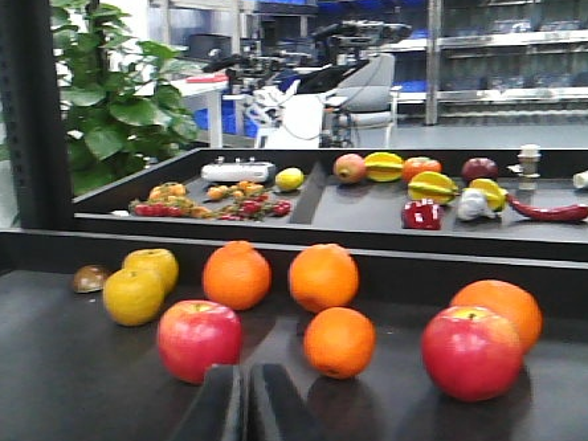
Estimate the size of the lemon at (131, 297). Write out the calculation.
True span ≈ 8.1 cm
Opposite edges: (102, 299), (163, 295)
Span in the image = √((163 - 102)² + (299 - 295)²) = 61 px
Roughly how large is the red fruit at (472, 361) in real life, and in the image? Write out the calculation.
True span ≈ 9.2 cm
Opposite edges: (472, 307), (472, 400)
Span in the image = 400 - 307 = 93 px
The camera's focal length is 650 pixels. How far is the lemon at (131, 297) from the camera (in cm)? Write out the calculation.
Distance from the camera = focal length · true span / span in the image = 650 · 8.1 / 61 = 86.3 cm
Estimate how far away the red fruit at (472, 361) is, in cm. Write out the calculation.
Distance from the camera = focal length · true span / span in the image = 650 · 9.2 / 93 = 64.3 cm
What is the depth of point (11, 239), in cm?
112.4
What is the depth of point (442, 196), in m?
1.355
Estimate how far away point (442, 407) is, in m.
0.656
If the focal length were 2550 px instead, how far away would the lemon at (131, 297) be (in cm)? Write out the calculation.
Distance from the camera = focal length · true span / span in the image = 2550 · 8.1 / 61 = 338.6 cm
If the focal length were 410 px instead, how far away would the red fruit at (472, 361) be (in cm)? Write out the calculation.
Distance from the camera = focal length · true span / span in the image = 410 · 9.2 / 93 = 40.6 cm
